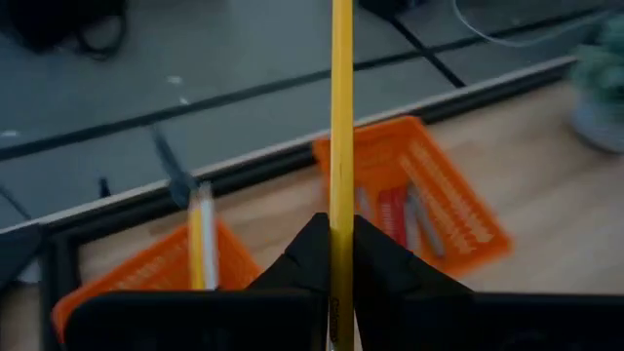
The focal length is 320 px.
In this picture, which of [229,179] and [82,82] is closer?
[229,179]

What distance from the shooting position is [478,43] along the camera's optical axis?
83.33 inches

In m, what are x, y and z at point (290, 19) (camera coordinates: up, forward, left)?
(1.023, 2.014, 0.153)

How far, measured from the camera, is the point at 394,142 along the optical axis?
32.9cm

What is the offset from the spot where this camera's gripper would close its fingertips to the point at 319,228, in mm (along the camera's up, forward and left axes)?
(4, -17, 9)

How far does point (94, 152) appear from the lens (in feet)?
4.228

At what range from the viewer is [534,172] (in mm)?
366

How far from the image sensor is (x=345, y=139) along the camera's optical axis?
3.66 inches

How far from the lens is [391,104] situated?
1662 millimetres

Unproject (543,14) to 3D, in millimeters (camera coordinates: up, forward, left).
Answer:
(1279, 2427, -1785)

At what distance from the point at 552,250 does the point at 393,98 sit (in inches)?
58.26

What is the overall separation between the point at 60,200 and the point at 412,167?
4.380 feet

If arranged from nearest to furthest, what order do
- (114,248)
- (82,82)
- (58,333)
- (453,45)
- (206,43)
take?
(58,333) → (114,248) → (82,82) → (206,43) → (453,45)

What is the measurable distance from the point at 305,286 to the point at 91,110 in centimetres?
171.8

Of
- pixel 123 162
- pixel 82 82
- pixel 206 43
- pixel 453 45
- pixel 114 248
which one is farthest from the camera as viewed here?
pixel 453 45

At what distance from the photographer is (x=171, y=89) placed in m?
1.541

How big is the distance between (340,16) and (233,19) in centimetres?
211.9

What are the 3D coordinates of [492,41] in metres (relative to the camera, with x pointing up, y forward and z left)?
(0.944, 2.150, -1.230)

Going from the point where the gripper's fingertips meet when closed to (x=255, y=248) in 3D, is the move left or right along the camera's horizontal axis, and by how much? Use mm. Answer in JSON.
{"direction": "left", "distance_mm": 62}

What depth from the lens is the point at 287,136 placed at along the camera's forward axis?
4.692 feet

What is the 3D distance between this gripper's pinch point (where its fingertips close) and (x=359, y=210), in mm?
203

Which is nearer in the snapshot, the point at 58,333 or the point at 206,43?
the point at 58,333

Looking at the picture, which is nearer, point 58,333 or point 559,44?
point 58,333

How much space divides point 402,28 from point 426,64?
0.401 metres

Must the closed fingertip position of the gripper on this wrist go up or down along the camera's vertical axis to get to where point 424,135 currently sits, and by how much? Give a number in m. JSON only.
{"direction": "up", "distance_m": 0.062}

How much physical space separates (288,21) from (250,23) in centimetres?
23.9

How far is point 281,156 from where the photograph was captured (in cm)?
32.8
